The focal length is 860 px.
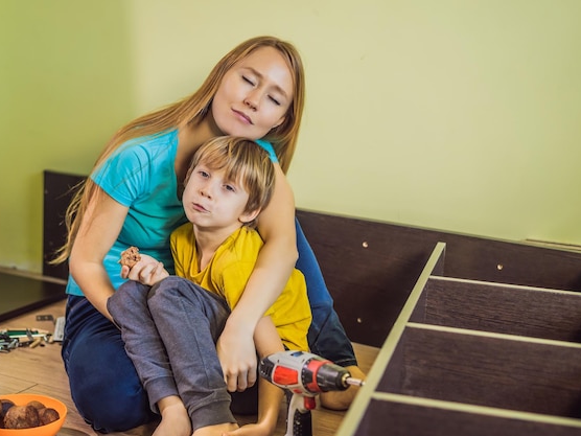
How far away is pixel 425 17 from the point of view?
7.34ft

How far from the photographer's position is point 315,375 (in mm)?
1492

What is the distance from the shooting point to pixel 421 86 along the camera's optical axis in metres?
2.28

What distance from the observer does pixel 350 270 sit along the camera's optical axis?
7.97 ft

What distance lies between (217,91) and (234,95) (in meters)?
0.07

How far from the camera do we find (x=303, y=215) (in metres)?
2.45

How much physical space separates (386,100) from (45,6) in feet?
3.81

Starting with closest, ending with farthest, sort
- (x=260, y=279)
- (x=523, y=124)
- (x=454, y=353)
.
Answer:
(x=454, y=353)
(x=260, y=279)
(x=523, y=124)

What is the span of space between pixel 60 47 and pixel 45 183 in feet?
1.44

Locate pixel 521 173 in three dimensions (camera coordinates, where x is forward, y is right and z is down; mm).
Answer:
(2226, 595, -116)

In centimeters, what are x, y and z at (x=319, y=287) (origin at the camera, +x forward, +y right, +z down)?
(220, 7, 18)

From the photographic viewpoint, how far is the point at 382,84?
7.60 ft

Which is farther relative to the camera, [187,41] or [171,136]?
[187,41]

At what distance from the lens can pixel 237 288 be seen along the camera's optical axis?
73.8 inches

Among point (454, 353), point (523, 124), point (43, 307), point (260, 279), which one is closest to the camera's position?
point (454, 353)

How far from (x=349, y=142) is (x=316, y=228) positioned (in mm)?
259

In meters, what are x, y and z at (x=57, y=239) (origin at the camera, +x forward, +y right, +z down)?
(2.81, -0.76, 0.07)

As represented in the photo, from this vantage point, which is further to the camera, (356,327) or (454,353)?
(356,327)

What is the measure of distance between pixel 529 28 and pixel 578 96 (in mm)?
208

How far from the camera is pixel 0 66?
112 inches

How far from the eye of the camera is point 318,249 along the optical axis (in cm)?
246

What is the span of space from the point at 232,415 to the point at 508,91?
1.08 meters
